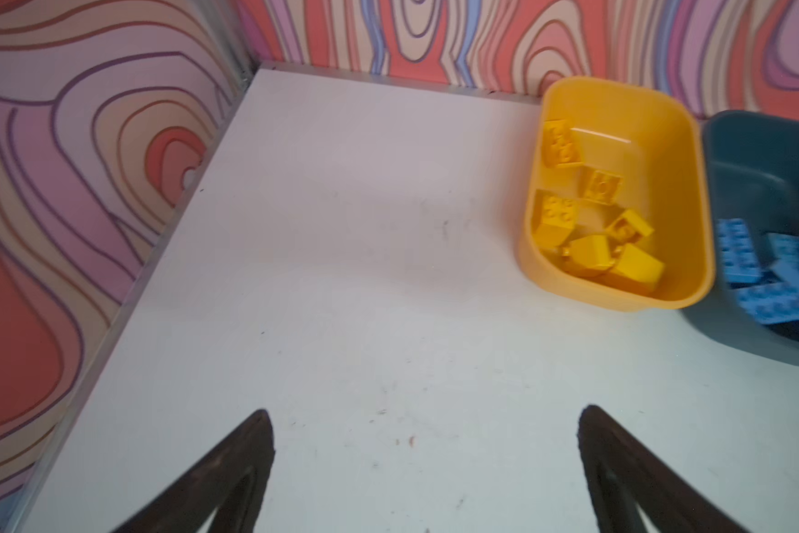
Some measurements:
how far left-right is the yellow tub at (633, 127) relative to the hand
right 0.266 meters
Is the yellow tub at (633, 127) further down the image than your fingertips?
no
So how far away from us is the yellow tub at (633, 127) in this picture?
approx. 0.378 meters
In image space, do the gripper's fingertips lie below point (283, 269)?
yes
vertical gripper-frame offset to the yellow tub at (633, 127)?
up 0.050 meters
